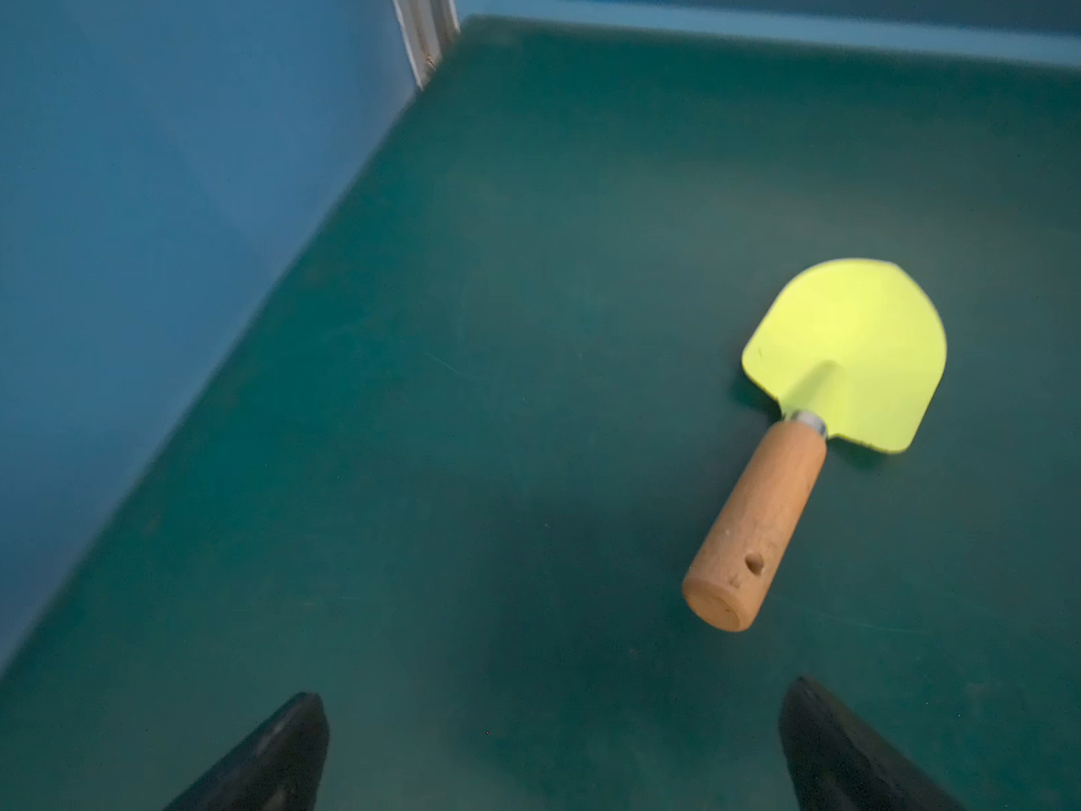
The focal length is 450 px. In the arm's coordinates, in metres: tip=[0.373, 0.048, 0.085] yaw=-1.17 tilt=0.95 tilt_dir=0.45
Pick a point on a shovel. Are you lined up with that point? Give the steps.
Shovel: at (847, 352)
Going straight down, the gripper lands at: (556, 713)
Error right in the image: about 0.135 m
Error up in the image: about 0.131 m
Image right, in the arm's axes = (cos(yaw), sin(yaw)) = (cos(-1.17), sin(-1.17)) = (0.390, -0.921)
Image up, in the arm's axes = (-sin(yaw), cos(yaw)) = (0.921, 0.390)
Move = error right * image right + error up * image up = 0.135 * (0.390, -0.921) + 0.131 * (0.921, 0.390) = (0.173, -0.073) m
New position = tip + move = (0.373, 0.048) + (0.173, -0.073) = (0.546, -0.025) m
Distance to move = sqrt(0.173^2 + (-0.073)^2) = 0.188 m
Lined up (within 0.02 m)? 0.188 >= 0.02, so no
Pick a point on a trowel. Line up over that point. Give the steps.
Trowel: at (819, 392)
Going straight down, the gripper lands at: (556, 713)
Error right in the image: about 0.116 m
Error up in the image: about 0.110 m
Image right, in the arm's axes = (cos(yaw), sin(yaw)) = (cos(-1.17), sin(-1.17)) = (0.390, -0.921)
Image up, in the arm's axes = (-sin(yaw), cos(yaw)) = (0.921, 0.390)
Move = error right * image right + error up * image up = 0.116 * (0.390, -0.921) + 0.110 * (0.921, 0.390) = (0.147, -0.064) m
New position = tip + move = (0.373, 0.048) + (0.147, -0.064) = (0.520, -0.016) m
Distance to move = sqrt(0.147^2 + (-0.064)^2) = 0.160 m
Lined up before the move (within 0.02 m)? 0.160 >= 0.02, so no
